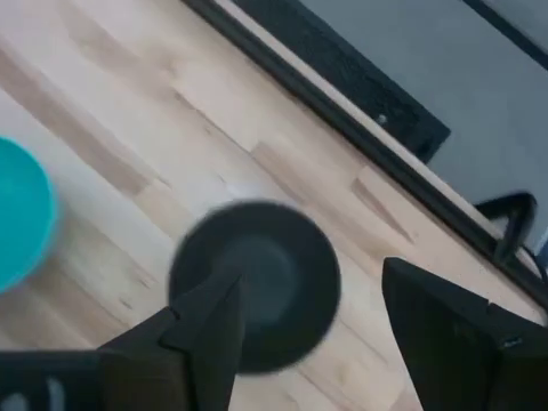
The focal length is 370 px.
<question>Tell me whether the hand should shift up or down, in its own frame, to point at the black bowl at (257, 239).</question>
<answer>down</answer>
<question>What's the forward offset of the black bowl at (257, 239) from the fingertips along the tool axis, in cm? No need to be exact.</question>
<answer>24 centimetres</answer>
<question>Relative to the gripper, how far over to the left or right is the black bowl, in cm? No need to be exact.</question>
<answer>3 centimetres to the left</answer>
